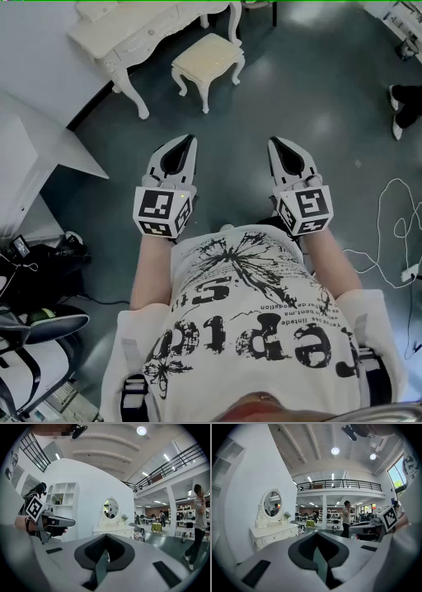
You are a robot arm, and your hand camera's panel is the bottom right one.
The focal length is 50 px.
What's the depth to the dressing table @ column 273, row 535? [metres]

Approximately 0.71 m

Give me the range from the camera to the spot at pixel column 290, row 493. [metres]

Approximately 1.86 m

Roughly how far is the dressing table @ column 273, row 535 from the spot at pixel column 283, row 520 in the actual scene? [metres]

Approximately 0.80 m

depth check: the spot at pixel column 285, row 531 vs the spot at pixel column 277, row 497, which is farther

The spot at pixel column 277, row 497

